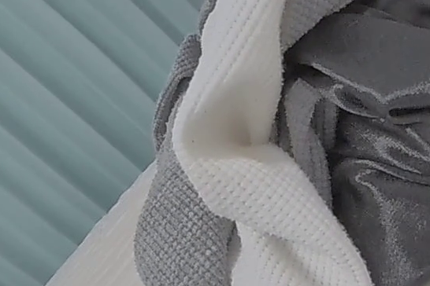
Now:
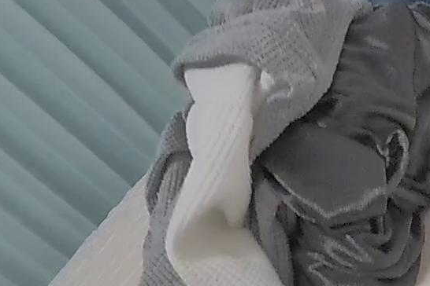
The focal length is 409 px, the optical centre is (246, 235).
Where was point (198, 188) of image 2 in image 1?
[217, 64]
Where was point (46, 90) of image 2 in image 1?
[59, 75]
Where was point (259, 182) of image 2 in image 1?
[291, 81]
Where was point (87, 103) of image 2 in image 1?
[99, 88]
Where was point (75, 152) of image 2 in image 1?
[88, 138]
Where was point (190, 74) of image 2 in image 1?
out of view
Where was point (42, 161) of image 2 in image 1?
[54, 147]
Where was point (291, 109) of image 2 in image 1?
out of view
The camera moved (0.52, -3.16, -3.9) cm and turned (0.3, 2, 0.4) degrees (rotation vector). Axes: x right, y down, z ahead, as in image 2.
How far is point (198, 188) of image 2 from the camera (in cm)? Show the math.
Match in image 1: (217, 64)
Lens distortion: too large to triangulate
Estimated depth ≈ 15.3 cm
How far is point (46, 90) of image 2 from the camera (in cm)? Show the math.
Match in image 1: (59, 75)
Lens distortion: too large to triangulate
Estimated depth ≈ 128.0 cm
